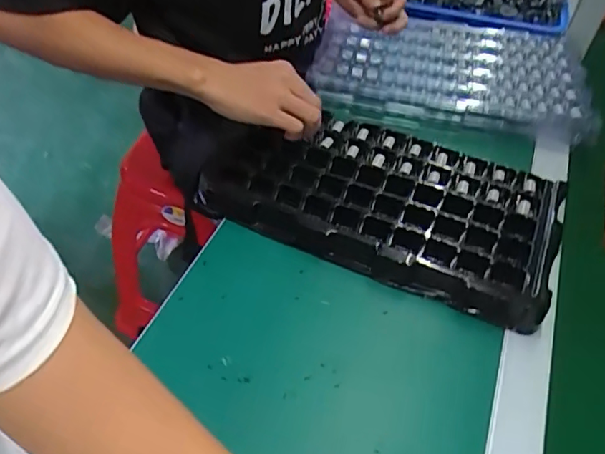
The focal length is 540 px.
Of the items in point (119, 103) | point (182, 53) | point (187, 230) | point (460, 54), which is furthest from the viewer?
point (119, 103)

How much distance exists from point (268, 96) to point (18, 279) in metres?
0.404

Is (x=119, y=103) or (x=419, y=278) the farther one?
(x=119, y=103)

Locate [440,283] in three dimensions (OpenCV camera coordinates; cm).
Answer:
(12.9, 5.3, 51.4)

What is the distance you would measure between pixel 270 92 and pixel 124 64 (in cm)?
15.3

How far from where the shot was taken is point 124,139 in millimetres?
1460

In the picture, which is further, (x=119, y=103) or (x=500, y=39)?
(x=119, y=103)

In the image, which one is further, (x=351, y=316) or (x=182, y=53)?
(x=182, y=53)

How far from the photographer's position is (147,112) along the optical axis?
0.872m

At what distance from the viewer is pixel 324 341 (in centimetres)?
48.0

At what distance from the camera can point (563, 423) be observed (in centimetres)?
64.5

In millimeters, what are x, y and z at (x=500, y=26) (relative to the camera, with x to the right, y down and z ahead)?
(296, -302, 830)

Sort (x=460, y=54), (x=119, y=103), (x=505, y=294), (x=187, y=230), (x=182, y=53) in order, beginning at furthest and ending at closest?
(x=119, y=103) > (x=187, y=230) > (x=460, y=54) > (x=182, y=53) > (x=505, y=294)

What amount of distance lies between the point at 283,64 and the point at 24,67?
3.968ft

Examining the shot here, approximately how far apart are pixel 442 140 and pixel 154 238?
34.55 inches

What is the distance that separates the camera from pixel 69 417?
0.242 metres

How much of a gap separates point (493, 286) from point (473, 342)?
55mm

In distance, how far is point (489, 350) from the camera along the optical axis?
0.491 metres

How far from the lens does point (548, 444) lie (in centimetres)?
64.7

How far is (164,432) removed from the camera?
0.265 meters

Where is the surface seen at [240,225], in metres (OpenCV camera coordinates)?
(-0.066, -0.002, 0.567)

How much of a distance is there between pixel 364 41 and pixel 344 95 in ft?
0.405

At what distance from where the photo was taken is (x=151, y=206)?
973 millimetres
